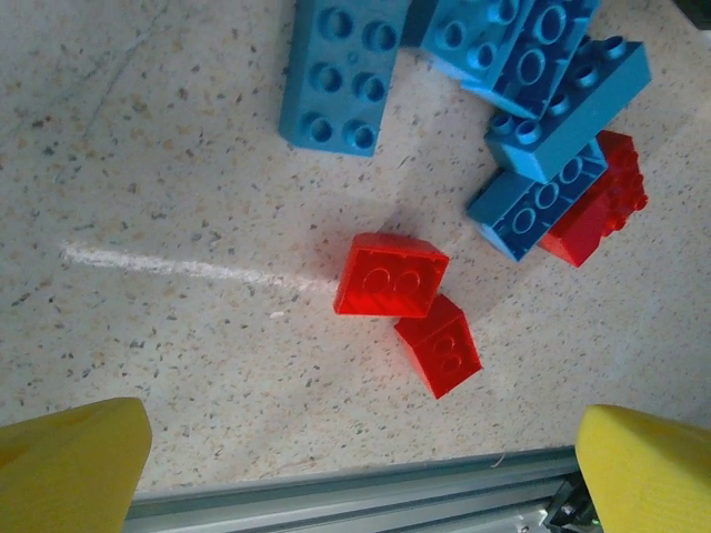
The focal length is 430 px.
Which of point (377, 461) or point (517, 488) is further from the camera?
point (517, 488)

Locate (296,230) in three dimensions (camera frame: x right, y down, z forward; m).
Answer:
(-0.025, -0.015, 0.182)

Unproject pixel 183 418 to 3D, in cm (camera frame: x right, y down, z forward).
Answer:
(-8.1, 7.2, 20.3)

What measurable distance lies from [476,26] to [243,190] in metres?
0.103

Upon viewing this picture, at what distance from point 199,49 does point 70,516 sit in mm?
131

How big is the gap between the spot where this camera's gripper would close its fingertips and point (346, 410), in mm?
160

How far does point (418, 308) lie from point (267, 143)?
97mm

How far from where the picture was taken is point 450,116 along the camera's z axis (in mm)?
187

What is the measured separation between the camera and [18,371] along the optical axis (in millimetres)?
162

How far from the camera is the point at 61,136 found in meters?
0.134

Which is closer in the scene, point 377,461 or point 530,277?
point 530,277

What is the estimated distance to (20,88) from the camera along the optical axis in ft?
0.411

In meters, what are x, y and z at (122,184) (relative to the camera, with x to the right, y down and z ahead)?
(-0.080, -0.028, 0.148)

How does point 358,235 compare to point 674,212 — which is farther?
point 674,212

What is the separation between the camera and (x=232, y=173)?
0.161m

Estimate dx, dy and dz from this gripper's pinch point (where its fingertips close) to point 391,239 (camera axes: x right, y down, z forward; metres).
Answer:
(0.015, -0.046, 0.097)

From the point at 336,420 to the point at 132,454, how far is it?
16.9cm

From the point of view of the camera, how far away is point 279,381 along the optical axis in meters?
0.216

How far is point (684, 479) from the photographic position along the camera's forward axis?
6.4 centimetres

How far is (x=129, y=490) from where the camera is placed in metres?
0.087

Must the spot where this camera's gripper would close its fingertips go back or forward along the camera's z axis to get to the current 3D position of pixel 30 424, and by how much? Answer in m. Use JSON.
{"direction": "back", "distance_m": 0.017}

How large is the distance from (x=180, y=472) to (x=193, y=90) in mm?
182

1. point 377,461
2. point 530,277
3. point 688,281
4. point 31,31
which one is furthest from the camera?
point 688,281

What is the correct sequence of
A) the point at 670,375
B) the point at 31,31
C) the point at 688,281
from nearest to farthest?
the point at 31,31 < the point at 688,281 < the point at 670,375

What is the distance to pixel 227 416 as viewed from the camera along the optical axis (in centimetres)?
21.3

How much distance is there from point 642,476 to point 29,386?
0.653 feet

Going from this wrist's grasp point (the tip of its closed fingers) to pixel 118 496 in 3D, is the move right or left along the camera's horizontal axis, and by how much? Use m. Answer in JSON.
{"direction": "left", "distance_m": 0.048}
